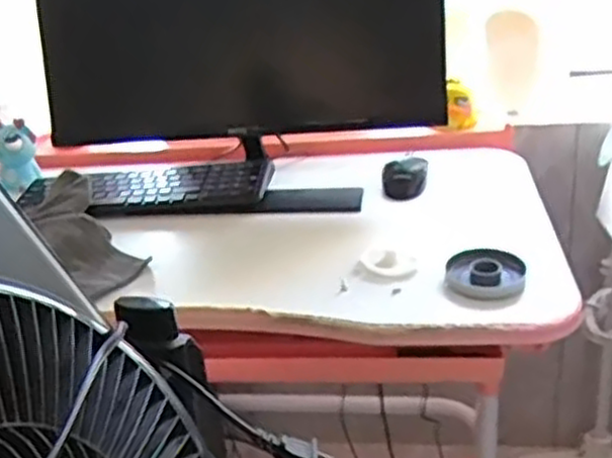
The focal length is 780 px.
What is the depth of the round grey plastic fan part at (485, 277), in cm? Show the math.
Edge pixels: (445, 273), (526, 273)
Physical span ~ 8.4 cm
Span in pixels = 526 - 445 = 81 px
Depth = focal length * physical span / span in pixels = 780 * 8.4 / 81 = 80.9 cm
